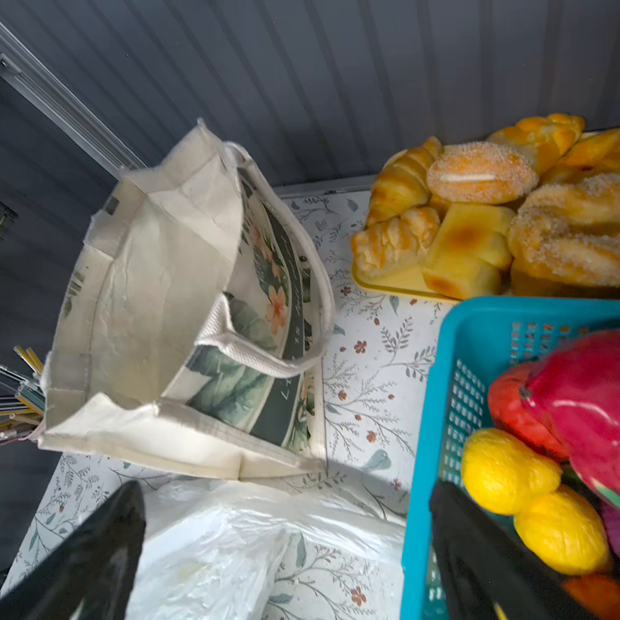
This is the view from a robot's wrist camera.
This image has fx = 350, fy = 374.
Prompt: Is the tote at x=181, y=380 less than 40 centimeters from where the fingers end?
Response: Yes

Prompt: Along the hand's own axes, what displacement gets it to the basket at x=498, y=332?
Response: 18.3 centimeters right / 6.8 centimeters down / 19.2 centimeters forward

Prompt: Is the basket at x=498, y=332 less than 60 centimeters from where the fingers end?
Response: Yes

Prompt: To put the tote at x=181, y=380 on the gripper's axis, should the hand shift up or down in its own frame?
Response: Down

